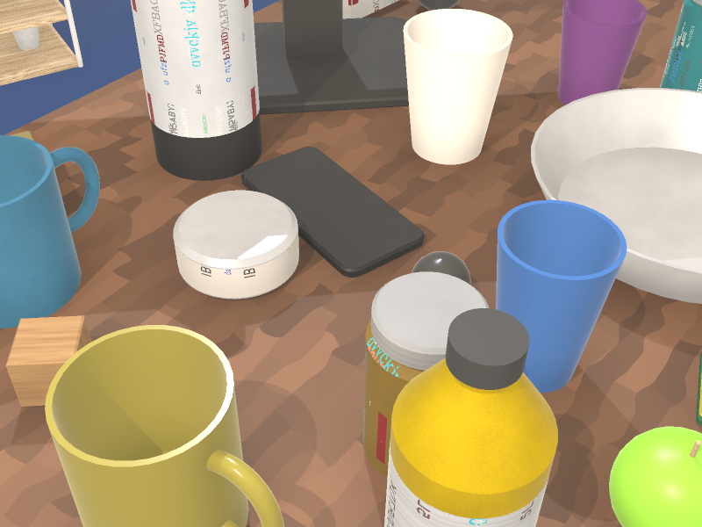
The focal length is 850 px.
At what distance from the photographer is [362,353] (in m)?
0.536

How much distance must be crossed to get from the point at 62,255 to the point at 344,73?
1.144ft

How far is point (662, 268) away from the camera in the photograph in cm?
54.1

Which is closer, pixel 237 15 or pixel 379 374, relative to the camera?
pixel 379 374

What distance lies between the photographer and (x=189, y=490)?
0.374m

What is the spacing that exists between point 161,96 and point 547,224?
0.309 meters

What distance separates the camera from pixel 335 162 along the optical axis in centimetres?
70.0

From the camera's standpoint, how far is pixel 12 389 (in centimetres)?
51.1

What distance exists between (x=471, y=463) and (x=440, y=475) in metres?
0.014

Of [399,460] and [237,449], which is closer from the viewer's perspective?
[399,460]

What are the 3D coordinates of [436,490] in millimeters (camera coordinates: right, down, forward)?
(33, 88, 329)

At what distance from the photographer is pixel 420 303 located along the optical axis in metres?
0.414

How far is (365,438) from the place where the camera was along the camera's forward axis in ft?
1.519

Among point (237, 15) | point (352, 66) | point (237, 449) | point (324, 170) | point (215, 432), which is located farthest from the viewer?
point (352, 66)

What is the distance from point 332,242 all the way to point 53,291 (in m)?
0.191

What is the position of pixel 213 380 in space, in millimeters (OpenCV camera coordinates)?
(-68, 58, 420)

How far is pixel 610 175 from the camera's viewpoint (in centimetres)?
68.2

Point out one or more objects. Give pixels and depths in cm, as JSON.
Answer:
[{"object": "block", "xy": [43, 354], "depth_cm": 48.2}, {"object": "bottle", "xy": [471, 433], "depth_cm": 32.0}, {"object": "can", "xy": [237, 244], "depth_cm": 56.2}, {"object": "cup", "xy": [453, 81], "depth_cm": 63.8}]
